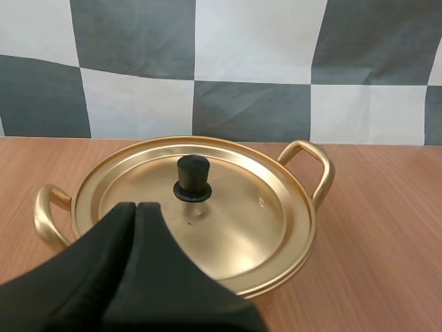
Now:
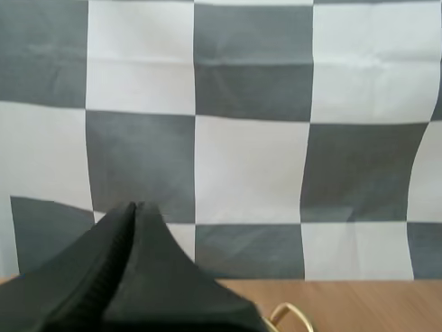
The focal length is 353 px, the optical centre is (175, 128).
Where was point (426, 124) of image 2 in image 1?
out of view
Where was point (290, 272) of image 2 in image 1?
[295, 136]
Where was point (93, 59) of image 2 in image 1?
out of view
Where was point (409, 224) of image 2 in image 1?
[430, 88]
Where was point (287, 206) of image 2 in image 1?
[298, 64]
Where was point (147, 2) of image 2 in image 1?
out of view
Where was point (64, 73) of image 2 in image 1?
out of view
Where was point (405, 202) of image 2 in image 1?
[430, 63]
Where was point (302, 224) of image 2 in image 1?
[312, 85]
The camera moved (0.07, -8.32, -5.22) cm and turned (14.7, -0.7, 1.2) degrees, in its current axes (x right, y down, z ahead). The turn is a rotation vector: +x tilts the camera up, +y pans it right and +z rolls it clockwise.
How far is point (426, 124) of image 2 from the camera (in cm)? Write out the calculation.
In image 1: out of view, so can't triangulate
Estimated depth ≈ 46.4 cm
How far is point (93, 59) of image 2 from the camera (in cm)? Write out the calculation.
In image 1: out of view, so can't triangulate
Estimated depth ≈ 49.5 cm
